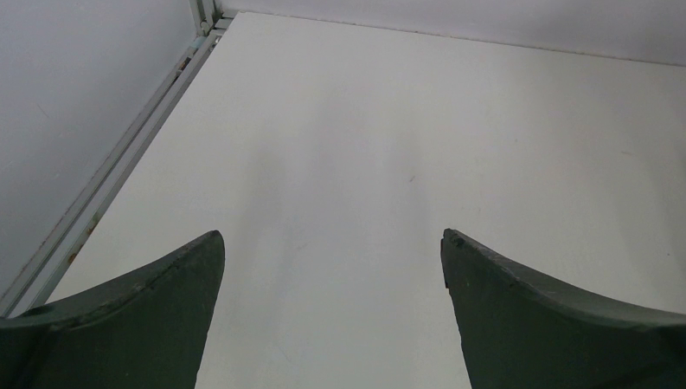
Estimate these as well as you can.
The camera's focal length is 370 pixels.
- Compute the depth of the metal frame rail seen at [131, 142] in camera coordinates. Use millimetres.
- about 372 mm
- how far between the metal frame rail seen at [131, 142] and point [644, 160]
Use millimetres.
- about 509 mm
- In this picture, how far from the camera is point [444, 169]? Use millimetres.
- about 341 mm
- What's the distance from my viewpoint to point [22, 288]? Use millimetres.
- about 279 mm
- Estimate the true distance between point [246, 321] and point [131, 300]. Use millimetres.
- about 178 mm
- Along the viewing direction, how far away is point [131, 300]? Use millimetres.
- about 80 mm
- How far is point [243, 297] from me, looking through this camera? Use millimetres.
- about 257 mm
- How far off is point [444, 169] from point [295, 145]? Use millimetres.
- about 140 mm
